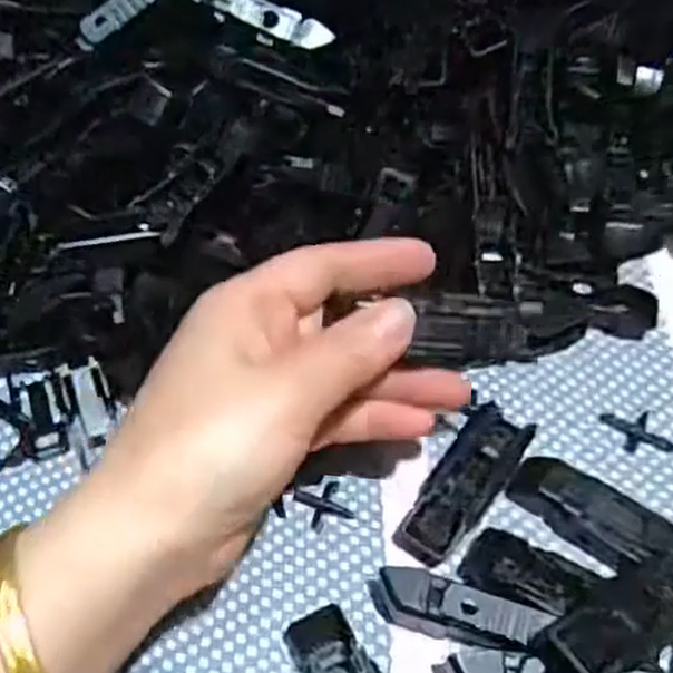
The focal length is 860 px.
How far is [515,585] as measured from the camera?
29.4 cm

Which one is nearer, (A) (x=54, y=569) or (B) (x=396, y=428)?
(A) (x=54, y=569)

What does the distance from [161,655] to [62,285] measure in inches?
5.50

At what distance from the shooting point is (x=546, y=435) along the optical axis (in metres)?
0.338

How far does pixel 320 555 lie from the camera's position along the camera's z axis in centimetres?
30.7

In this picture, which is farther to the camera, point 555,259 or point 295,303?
point 555,259

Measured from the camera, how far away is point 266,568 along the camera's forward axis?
0.995 ft

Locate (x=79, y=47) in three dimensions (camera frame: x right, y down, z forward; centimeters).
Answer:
(-10.5, -11.8, 34.4)

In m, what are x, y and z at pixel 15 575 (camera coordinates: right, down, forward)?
(-0.082, 0.061, 0.214)

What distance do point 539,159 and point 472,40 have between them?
0.063 meters

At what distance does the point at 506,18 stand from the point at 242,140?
0.442 ft

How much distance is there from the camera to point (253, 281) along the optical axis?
254 mm

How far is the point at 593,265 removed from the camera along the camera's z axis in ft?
1.212

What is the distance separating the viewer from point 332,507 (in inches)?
12.49

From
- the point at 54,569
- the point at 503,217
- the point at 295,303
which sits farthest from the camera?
the point at 503,217

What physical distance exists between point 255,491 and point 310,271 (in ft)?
0.244

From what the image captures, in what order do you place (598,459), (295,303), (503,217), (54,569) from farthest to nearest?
(503,217) → (598,459) → (295,303) → (54,569)

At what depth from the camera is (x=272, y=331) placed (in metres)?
0.252

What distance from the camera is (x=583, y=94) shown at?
376mm

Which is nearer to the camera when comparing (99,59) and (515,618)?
(515,618)

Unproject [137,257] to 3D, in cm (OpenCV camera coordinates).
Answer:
(-7.7, -3.0, 32.7)

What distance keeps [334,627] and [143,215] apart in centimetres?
16.4

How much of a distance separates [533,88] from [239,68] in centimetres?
12.4
